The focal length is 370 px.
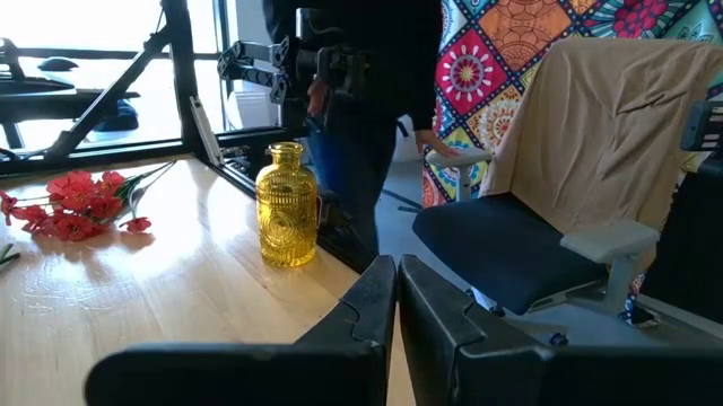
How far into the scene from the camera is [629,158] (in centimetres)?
76.1

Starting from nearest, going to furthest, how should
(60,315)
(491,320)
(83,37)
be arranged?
(491,320) < (60,315) < (83,37)

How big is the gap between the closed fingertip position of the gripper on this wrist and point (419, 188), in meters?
3.00

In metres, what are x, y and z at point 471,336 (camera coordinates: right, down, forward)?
(0.018, 0.022, 0.061)

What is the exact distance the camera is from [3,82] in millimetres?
852

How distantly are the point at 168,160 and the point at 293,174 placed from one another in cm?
44.2

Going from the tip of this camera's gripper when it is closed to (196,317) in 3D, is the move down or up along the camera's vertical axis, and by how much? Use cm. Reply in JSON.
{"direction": "down", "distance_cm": 8.0}

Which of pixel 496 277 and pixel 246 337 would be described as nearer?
pixel 246 337

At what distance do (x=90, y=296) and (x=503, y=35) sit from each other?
76.41 inches

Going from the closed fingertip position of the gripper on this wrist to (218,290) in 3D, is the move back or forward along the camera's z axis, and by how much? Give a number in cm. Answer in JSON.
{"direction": "forward", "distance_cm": 25.1}

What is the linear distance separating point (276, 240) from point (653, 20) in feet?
5.53

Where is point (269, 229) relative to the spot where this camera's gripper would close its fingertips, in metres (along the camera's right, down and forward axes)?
(-0.113, 0.005, 0.283)

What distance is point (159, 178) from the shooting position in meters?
0.61

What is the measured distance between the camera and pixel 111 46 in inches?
110.27

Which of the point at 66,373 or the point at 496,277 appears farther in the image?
the point at 496,277

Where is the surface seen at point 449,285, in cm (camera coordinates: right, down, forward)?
(1.9, 1.8, 8.3)

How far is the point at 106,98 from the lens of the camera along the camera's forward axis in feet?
2.07

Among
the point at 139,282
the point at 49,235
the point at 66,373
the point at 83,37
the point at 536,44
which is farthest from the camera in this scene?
the point at 83,37

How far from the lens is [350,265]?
42.0 cm

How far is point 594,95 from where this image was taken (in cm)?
79.9

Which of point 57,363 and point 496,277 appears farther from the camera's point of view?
point 496,277

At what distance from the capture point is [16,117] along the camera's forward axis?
83.6cm

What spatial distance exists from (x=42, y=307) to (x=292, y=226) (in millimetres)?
228

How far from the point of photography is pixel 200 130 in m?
0.70

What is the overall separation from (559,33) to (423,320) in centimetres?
196.0

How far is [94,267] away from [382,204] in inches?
95.05

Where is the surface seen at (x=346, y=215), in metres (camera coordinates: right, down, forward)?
(-0.023, 0.011, 0.462)
